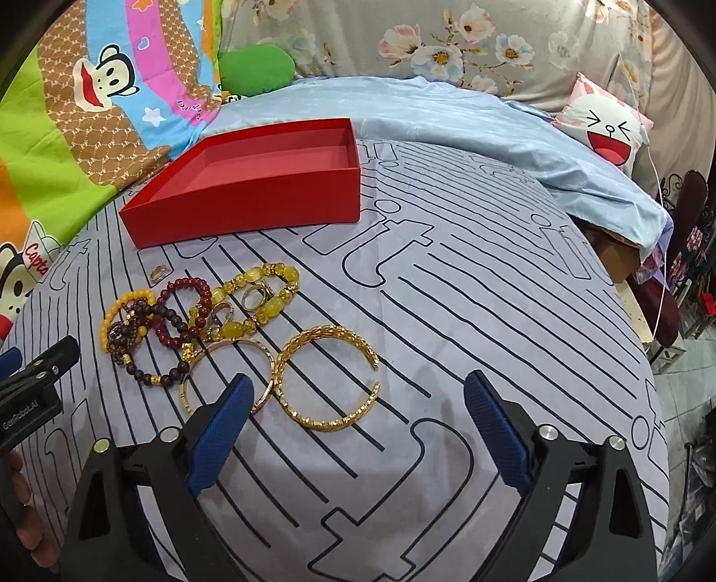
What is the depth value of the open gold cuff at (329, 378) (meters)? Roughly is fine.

0.14 meters

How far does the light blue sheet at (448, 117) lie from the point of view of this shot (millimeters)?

460 millimeters

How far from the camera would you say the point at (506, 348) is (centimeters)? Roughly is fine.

15 centimeters

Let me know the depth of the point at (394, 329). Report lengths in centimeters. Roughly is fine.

16 centimeters

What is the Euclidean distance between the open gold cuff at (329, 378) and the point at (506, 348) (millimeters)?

106 millimeters

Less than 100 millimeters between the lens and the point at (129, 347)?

no

